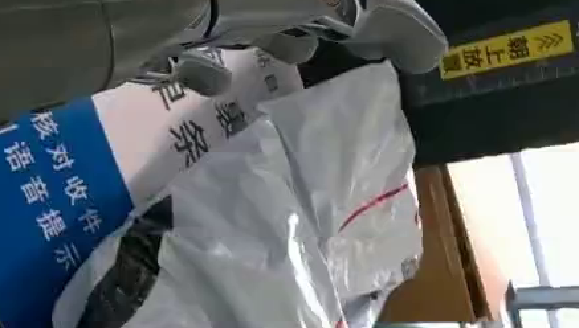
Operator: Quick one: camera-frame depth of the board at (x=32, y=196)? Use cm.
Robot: 26.5 centimetres from the camera.
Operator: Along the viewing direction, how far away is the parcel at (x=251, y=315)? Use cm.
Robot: Close to 25.6 centimetres.
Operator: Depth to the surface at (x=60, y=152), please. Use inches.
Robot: I'd say 11.1 inches.
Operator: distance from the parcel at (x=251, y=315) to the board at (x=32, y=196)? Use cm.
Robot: Somewhere around 11.5 centimetres.
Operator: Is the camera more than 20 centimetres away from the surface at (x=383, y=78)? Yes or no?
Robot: yes
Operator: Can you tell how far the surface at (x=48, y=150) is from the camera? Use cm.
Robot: Estimated at 27.6 centimetres.
